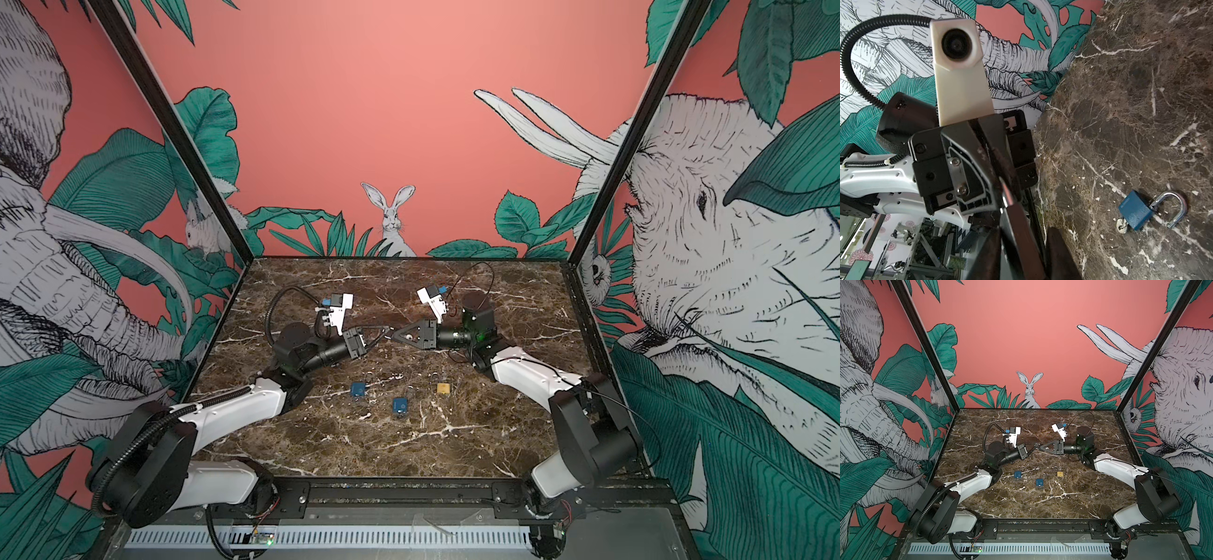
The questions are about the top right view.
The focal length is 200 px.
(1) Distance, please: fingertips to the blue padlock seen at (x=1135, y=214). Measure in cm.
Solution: Roughly 24.2 cm
